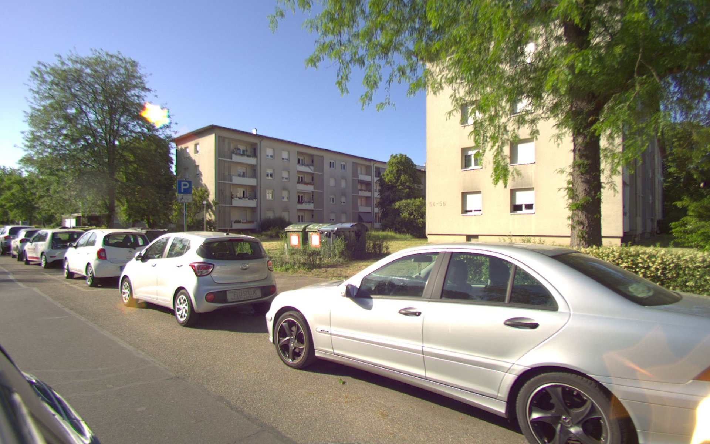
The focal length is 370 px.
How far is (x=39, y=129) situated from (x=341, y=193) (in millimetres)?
38596

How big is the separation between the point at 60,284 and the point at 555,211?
70.4ft

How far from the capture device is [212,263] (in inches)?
229

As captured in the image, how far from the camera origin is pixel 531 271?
2.69 metres

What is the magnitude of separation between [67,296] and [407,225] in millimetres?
35413

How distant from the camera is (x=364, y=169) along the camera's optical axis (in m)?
67.5

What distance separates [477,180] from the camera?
22657 millimetres

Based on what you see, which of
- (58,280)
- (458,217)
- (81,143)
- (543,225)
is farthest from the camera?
(81,143)

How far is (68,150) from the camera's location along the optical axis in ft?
104

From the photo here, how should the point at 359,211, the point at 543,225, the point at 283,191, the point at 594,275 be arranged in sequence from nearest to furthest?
the point at 594,275
the point at 543,225
the point at 283,191
the point at 359,211

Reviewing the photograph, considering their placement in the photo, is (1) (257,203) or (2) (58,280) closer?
(2) (58,280)

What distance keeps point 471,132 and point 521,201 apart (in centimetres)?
1763

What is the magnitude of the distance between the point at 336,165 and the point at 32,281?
1997 inches

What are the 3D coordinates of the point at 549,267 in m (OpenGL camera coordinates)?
(1.41, -0.32, -2.60)

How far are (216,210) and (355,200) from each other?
25900 mm

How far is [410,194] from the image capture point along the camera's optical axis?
5295 cm

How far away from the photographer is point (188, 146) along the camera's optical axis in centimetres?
4860

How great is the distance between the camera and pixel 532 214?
67.4 feet

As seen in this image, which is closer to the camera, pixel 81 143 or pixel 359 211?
pixel 81 143

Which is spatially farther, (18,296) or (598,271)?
(18,296)

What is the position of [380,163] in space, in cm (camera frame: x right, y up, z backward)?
(576, 1033, -6847)

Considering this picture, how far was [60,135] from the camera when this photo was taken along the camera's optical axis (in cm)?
3080

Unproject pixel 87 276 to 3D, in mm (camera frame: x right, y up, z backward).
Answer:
(-7046, -1455, -9906)
